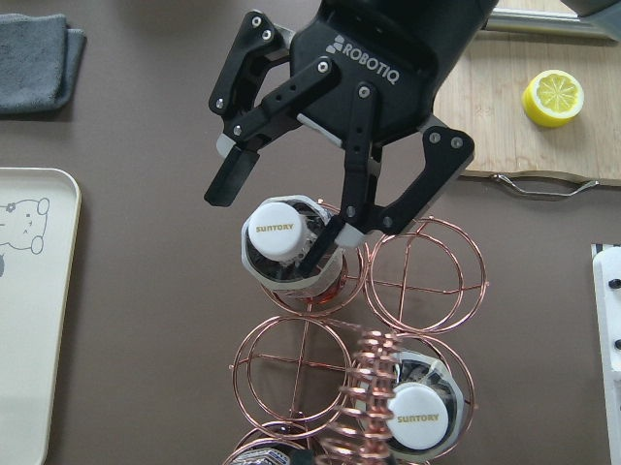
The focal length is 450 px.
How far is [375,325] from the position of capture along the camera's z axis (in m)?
0.450

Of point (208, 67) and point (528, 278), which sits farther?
point (208, 67)

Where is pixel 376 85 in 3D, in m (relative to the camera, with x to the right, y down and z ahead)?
(0.029, -0.066, 0.198)

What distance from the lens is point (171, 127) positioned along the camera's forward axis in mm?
495

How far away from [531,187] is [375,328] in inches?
9.07

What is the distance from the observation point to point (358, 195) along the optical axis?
20.6cm

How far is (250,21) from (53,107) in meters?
0.362

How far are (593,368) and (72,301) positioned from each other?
1.708 ft

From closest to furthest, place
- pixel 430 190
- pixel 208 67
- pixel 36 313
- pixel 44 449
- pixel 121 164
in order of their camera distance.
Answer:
pixel 430 190
pixel 44 449
pixel 36 313
pixel 121 164
pixel 208 67

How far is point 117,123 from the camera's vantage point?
0.494 meters

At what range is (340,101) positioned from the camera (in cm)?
20.4

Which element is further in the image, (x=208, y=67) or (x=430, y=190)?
(x=208, y=67)

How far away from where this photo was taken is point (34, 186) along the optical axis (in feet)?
1.547

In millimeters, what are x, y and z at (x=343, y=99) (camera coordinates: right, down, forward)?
(14, -61, 203)

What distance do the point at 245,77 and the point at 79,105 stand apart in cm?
35.7

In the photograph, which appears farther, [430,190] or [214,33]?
[214,33]

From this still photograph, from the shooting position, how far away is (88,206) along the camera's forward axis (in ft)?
1.543

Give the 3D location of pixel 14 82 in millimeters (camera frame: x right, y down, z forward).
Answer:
(-325, -167, 491)

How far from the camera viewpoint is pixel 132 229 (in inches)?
18.35

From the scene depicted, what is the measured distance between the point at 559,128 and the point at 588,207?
0.302ft

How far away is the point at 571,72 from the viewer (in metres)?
0.513

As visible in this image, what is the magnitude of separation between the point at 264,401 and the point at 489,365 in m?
0.222

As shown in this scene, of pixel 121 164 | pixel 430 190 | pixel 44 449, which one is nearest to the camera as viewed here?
pixel 430 190
